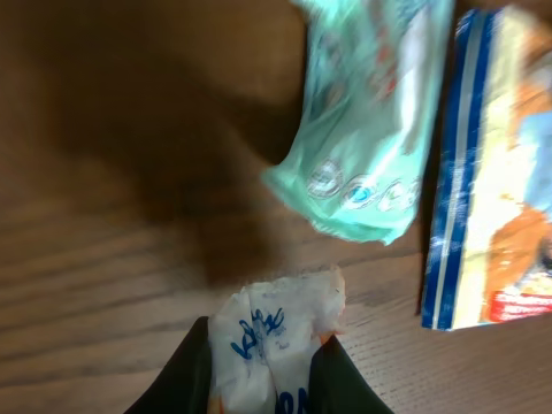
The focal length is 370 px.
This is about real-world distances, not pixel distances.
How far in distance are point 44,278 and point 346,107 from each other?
139 mm

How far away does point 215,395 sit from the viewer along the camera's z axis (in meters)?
0.074

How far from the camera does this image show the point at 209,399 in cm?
7.5

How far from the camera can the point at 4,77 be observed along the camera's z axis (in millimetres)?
134

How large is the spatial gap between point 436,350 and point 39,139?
0.677ft

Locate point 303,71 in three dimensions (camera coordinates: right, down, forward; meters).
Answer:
(0.011, -0.057, 0.159)

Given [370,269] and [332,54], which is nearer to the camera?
[332,54]

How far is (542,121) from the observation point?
141 millimetres

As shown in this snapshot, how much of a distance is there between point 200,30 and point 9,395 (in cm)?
17.3

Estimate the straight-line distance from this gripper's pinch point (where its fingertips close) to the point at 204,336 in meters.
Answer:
0.015

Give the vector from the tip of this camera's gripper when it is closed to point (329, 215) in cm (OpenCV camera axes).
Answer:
(2.6, -3.1, 4.0)

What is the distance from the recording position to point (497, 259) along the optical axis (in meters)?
0.163

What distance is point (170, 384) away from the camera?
64mm

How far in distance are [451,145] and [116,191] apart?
140 millimetres

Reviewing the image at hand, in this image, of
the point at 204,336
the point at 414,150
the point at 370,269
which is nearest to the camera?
the point at 204,336

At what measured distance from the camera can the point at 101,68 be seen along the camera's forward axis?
142 millimetres

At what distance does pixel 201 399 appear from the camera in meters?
0.074

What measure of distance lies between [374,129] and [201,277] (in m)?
0.093

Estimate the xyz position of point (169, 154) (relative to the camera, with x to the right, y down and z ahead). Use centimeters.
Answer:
(-4.4, -2.2, 15.2)

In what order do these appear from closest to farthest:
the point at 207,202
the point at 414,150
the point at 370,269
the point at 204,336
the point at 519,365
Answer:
the point at 204,336, the point at 414,150, the point at 207,202, the point at 370,269, the point at 519,365

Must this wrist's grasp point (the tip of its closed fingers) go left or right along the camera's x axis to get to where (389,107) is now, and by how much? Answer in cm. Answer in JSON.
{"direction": "right", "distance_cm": 4.5}

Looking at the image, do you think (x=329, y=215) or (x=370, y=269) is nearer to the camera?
(x=329, y=215)

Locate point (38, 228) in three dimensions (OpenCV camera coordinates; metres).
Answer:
(-0.097, 0.009, 0.144)

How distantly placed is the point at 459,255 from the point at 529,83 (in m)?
0.073

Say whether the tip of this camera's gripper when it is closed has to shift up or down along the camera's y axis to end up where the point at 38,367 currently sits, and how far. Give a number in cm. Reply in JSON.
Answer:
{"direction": "down", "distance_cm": 3.5}

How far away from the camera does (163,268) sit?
0.158 m
